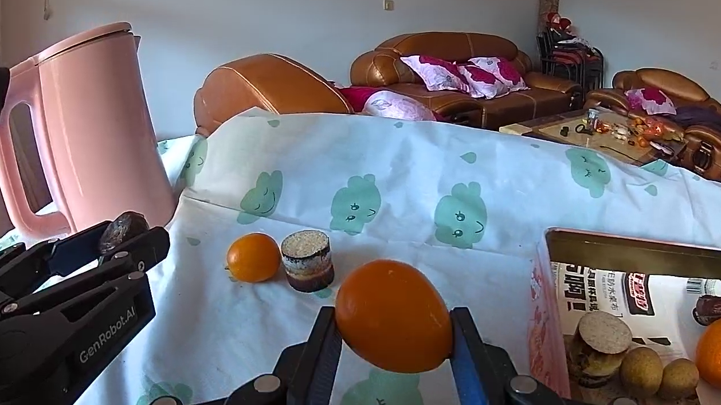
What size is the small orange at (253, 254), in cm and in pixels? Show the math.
Real span ≈ 3.6 cm
Endpoints: (253, 232), (253, 283)
Span in the image = 283 - 232 = 51 px
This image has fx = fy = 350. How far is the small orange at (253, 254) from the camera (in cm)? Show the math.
Distance from the camera = focal length * real span / span in the image = 350 * 3.6 / 51 = 24.7 cm
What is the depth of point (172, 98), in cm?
178.2
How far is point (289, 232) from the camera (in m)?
0.292
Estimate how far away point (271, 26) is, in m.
1.980
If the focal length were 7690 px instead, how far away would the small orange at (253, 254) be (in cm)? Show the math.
Distance from the camera = focal length * real span / span in the image = 7690 * 3.6 / 51 = 542.8 cm
